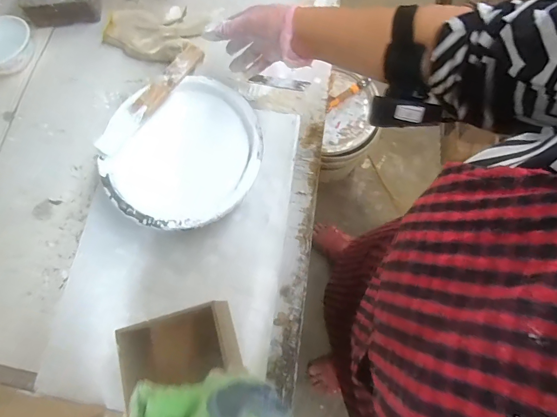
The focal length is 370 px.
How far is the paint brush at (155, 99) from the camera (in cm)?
52.6
